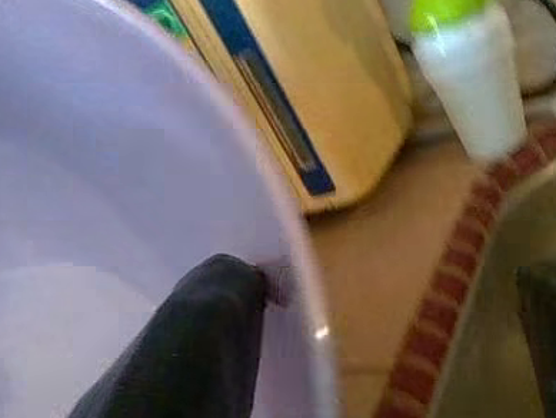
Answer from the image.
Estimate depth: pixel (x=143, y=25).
Maybe 0.093 meters.

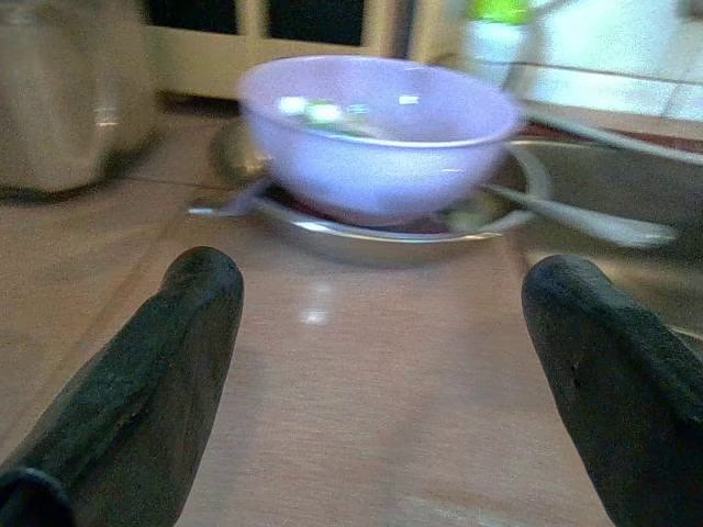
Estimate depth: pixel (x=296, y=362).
Maybe 0.173 meters.

